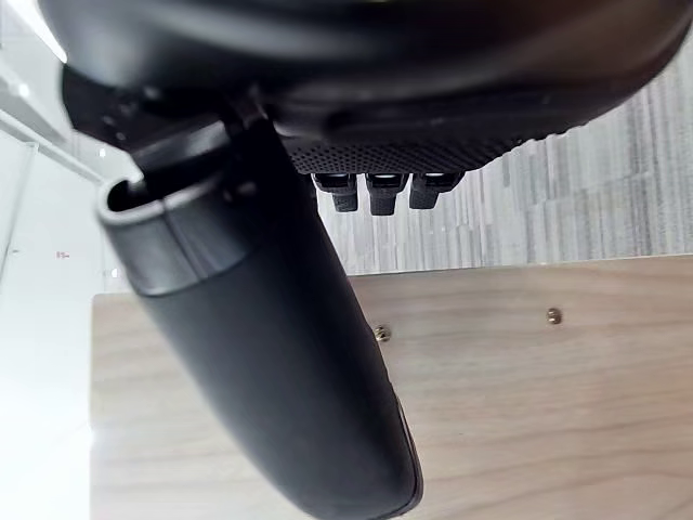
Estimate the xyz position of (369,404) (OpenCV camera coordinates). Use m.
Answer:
(0.003, 0.030, 0.068)

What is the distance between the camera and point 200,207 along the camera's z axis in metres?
0.045

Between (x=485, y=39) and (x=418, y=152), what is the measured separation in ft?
0.083

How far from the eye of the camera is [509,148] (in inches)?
2.67

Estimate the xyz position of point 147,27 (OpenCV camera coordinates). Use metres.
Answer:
(-0.026, -0.029, 0.041)

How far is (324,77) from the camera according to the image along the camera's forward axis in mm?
47

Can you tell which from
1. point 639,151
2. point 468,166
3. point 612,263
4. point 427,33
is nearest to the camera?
point 427,33

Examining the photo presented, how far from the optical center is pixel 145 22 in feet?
0.133

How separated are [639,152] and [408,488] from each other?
0.991 m

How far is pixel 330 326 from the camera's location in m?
0.059

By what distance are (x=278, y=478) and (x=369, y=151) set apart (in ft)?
0.225

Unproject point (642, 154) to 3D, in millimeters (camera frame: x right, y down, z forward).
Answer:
(671, -249, 754)

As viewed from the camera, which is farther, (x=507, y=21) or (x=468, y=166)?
(x=468, y=166)

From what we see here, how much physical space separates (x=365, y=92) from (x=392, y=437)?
0.233ft

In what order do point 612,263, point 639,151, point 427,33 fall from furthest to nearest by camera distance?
point 639,151 > point 612,263 > point 427,33

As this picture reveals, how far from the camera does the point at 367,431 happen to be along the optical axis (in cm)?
6.8

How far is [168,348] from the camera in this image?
0.121 meters

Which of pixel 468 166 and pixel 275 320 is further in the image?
pixel 468 166

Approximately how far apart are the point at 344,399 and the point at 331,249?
2.9 cm

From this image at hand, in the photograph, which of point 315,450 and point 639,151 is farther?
point 639,151

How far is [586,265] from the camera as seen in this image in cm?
16.3

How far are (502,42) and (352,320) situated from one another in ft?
0.164

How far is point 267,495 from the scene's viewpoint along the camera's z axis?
0.114 meters
